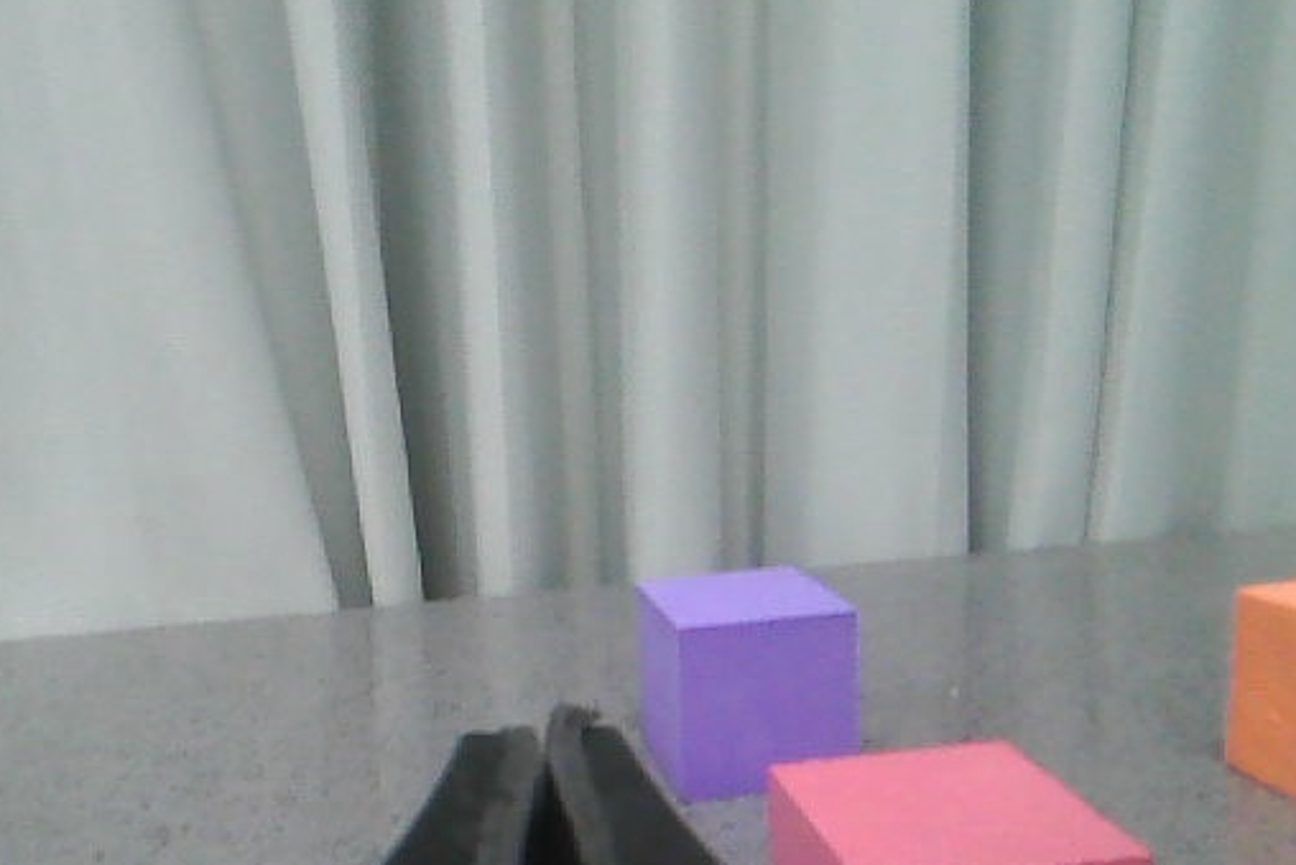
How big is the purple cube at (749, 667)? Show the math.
Physical span ≈ 7.9 cm
Edges: (742, 572), (759, 791)
Apparent span = √((759 − 742)² + (791 − 572)²) = 220 px
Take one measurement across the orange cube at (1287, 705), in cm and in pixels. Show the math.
Physical span ≈ 6.5 cm
Edges: (1287, 583), (1287, 792)
Apparent span = 792 − 583 = 209 px
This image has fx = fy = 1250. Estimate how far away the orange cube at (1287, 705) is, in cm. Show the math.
Distance from the camera = focal length × physical span ÷ apparent span = 1250 × 6.5 ÷ 209 = 38.9 cm
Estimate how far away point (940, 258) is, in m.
0.66
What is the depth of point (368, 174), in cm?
62.6
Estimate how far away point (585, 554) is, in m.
0.71
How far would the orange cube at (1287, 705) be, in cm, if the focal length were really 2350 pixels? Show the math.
Distance from the camera = focal length × physical span ÷ apparent span = 2350 × 6.5 ÷ 209 = 73.1 cm
